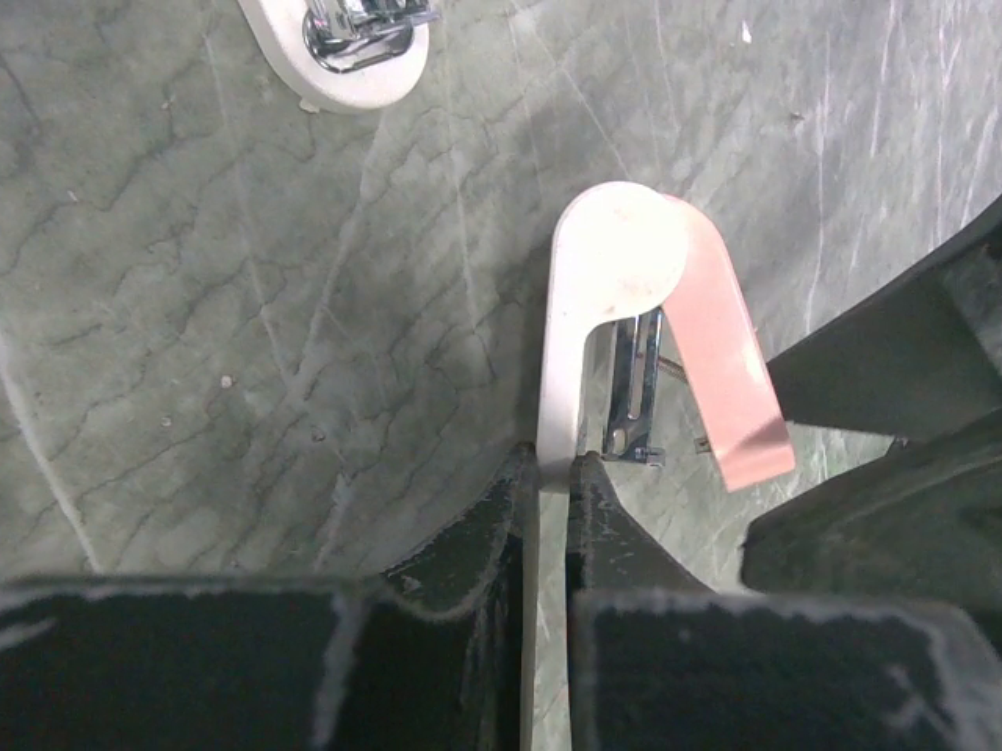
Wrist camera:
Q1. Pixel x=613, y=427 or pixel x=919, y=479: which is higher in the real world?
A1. pixel x=919, y=479

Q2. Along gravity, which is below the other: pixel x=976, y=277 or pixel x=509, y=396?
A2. pixel x=509, y=396

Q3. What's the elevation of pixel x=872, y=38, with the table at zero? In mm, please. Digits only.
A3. 0

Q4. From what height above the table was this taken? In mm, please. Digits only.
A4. 116

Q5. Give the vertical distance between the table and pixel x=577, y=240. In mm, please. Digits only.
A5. 21

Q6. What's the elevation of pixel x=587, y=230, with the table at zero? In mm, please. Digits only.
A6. 23

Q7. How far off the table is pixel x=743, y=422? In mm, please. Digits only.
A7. 46

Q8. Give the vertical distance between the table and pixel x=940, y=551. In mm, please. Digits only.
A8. 89

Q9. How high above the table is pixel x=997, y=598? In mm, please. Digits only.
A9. 97

